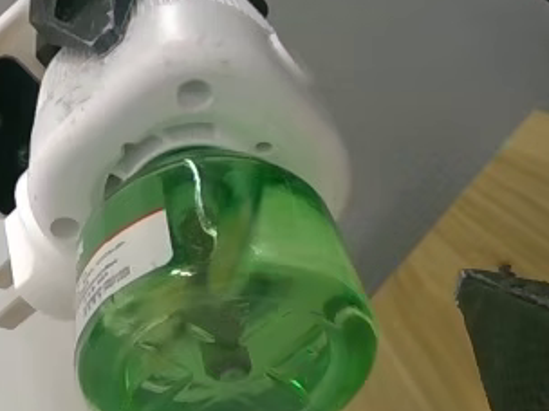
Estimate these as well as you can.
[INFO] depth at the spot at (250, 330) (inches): 4.0
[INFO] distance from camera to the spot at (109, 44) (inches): 5.0
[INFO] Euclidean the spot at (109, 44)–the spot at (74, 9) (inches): 0.6
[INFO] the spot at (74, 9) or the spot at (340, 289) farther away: spot at (74, 9)
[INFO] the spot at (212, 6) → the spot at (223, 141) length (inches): 0.9
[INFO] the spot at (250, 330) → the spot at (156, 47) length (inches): 1.9
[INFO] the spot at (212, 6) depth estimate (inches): 4.9
